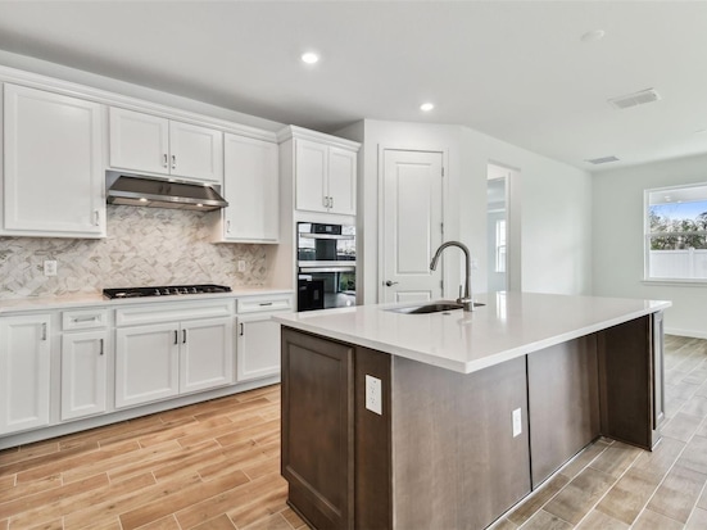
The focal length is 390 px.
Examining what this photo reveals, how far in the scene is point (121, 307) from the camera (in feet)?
8.71

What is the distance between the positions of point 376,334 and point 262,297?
2163 millimetres

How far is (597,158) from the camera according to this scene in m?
5.95

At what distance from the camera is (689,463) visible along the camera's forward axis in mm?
2309

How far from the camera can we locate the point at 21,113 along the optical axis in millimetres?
2457

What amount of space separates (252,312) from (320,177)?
1.48 m

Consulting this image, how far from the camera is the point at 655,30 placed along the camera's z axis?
2626 millimetres

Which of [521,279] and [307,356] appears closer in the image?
[307,356]

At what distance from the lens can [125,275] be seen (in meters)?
3.16

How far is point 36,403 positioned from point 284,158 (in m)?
2.71

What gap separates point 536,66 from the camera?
307 centimetres

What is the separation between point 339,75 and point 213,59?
3.20ft

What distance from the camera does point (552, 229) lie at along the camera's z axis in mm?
6058

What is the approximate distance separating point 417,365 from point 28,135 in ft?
9.56

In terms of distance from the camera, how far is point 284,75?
10.2 feet

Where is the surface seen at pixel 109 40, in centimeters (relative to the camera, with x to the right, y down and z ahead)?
(-164, -151, 252)

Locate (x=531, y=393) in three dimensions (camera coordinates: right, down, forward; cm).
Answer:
(90, 65, 200)

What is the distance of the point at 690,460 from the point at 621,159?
506 cm

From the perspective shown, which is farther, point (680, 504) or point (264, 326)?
point (264, 326)

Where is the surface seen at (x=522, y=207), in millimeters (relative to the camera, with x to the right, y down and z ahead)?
(2326, -795, 5427)

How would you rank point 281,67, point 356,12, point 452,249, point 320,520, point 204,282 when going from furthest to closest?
point 452,249
point 204,282
point 281,67
point 356,12
point 320,520

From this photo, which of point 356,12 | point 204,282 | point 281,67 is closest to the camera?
point 356,12

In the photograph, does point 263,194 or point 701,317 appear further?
point 701,317
